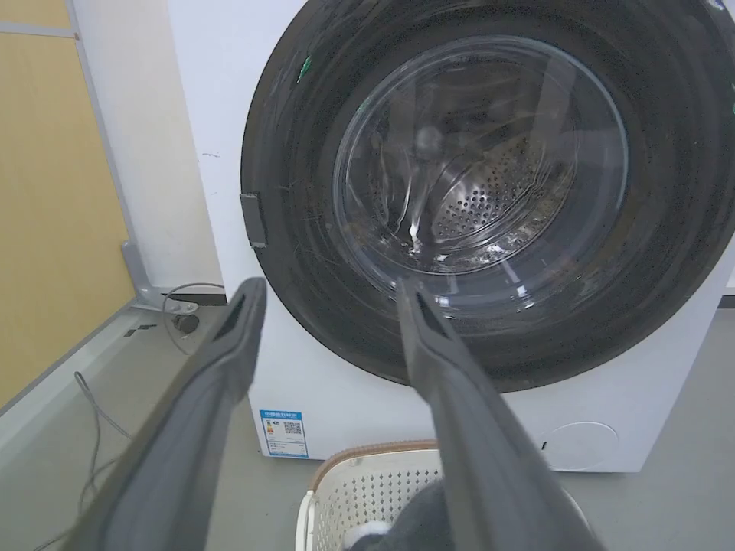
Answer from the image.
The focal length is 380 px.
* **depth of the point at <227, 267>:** 465 millimetres
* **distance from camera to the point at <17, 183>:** 690 millimetres
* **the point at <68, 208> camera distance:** 819 millimetres
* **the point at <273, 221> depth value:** 409 millimetres
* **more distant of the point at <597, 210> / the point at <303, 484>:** the point at <303, 484>
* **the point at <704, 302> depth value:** 453 millimetres
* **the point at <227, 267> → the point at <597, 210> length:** 439 millimetres
